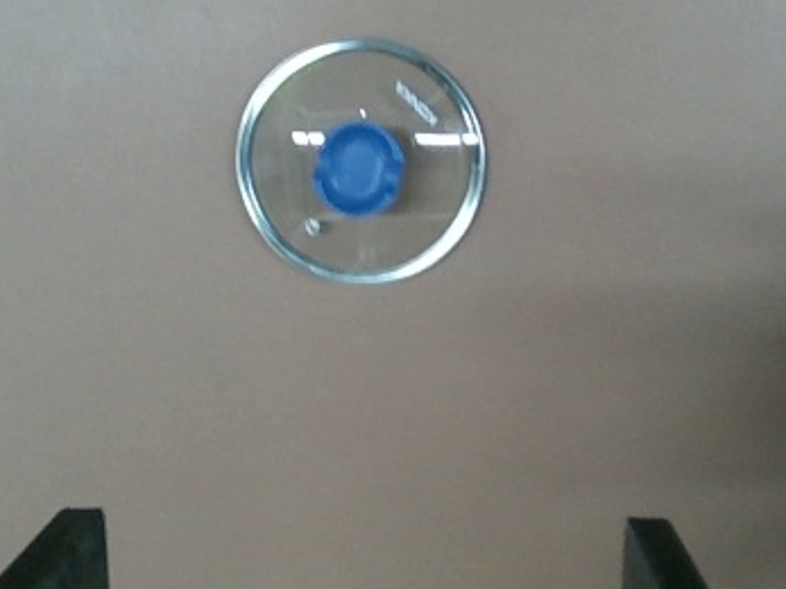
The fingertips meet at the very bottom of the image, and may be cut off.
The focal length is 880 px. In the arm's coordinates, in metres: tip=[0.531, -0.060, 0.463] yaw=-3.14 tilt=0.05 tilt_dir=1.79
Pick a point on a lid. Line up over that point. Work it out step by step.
Lid: pixel (361, 141)
Spot straight below the gripper: (400, 233)
Error right in the picture ≈ -0.022 m
Error up in the picture ≈ 0.068 m
Picture right, in the arm's axes = (cos(yaw), sin(yaw)) = (cos(-3.14), sin(-3.14)) = (-1.000, -0.002)
Picture up, in the arm's axes = (-sin(yaw), cos(yaw)) = (0.002, -1.000)
Move = error right · picture right + error up · picture up = -0.022 · (-1.000, -0.002) + 0.068 · (0.002, -1.000) = (0.022, -0.068) m
Target = tip + move = (0.531, -0.060) + (0.022, -0.068) = (0.553, -0.128) m
Distance to move = √(0.022² + (-0.068)²) = 0.071 m
Lined up before moving (within 0.02 m)? 0.071 ≥ 0.02, so no
